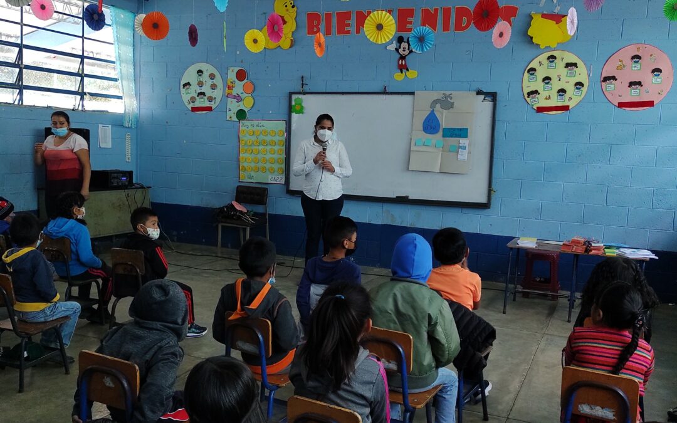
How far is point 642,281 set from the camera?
105 inches

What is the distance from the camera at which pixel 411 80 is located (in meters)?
5.92

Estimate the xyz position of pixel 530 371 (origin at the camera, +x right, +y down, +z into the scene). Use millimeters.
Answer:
(1176, 982, 3555)

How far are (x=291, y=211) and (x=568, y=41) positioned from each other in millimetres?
3358

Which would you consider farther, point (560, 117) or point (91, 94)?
point (91, 94)

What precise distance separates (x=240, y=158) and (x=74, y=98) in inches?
78.2

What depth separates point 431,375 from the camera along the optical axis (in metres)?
2.32

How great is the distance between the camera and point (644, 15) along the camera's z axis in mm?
5055

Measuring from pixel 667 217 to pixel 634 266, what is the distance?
9.48 feet

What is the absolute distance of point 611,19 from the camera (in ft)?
16.9

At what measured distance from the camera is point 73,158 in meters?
5.78

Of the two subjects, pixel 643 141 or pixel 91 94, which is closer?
pixel 643 141

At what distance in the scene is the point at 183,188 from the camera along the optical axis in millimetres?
7238

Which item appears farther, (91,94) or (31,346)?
(91,94)

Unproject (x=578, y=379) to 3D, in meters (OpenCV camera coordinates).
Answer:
(0.76, 0.53, 1.85)

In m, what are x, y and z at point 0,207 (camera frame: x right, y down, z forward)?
(-2.66, -0.03, 4.57)

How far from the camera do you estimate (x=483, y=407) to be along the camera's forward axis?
9.46ft

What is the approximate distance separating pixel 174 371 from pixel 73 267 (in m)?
2.33

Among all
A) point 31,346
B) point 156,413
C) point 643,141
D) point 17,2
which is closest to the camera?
point 156,413

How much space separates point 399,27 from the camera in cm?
592

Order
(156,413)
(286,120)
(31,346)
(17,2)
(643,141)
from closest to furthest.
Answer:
(156,413), (31,346), (17,2), (643,141), (286,120)

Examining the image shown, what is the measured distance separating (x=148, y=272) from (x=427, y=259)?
2.11 meters

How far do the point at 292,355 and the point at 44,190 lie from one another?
4658 millimetres
